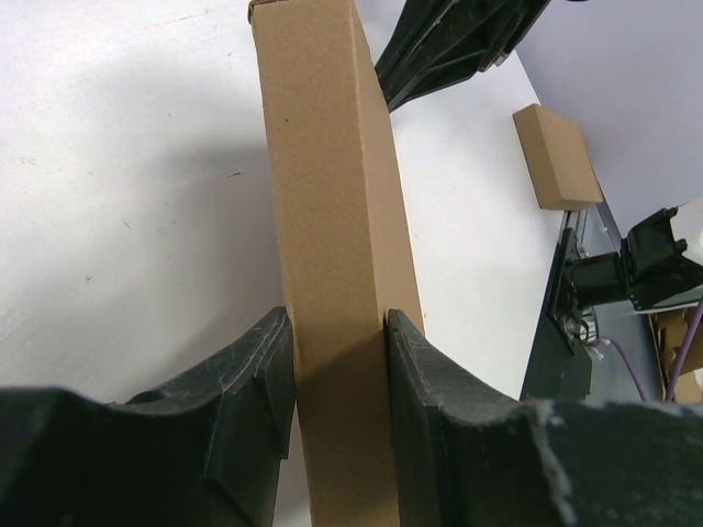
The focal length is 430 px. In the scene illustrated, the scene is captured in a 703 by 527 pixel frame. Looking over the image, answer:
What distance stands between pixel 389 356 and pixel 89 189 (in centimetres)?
13.9

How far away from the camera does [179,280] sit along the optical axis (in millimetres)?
190

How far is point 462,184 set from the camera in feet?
1.36

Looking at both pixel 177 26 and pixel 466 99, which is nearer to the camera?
pixel 177 26

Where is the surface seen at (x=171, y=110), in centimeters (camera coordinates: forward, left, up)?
(20.7, 8.9, 7.6)

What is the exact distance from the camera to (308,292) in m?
0.13

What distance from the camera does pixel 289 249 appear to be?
12.6 cm

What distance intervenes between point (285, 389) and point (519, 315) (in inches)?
14.38

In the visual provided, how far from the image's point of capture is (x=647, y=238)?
474 millimetres

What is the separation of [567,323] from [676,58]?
17.00 inches

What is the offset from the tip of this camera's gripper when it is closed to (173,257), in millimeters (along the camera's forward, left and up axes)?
(41, 77, 21)

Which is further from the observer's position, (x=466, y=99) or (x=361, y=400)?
(x=466, y=99)

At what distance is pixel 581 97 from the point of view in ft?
2.26

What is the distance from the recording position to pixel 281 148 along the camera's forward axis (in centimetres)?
12.4

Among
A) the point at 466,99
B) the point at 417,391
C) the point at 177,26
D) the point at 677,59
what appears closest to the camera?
the point at 417,391

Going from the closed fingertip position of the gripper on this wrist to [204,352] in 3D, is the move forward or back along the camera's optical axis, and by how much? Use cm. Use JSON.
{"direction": "forward", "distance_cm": 4.1}

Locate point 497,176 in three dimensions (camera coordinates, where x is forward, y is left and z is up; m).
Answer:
(0.479, -0.157, 0.102)

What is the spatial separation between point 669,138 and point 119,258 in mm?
796

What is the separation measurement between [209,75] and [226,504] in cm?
21.7

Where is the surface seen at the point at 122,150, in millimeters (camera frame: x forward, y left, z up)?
(185, 102, 51)

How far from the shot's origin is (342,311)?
0.412 feet

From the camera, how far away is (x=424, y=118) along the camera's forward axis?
15.33 inches

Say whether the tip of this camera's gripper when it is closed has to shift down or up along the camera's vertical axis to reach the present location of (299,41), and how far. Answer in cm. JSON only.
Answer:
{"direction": "up", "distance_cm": 8.0}

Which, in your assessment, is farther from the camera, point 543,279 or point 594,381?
point 594,381

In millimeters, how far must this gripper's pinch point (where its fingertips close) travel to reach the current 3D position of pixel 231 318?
78

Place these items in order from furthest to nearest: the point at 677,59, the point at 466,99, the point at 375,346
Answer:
the point at 677,59 → the point at 466,99 → the point at 375,346

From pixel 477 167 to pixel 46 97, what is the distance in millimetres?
375
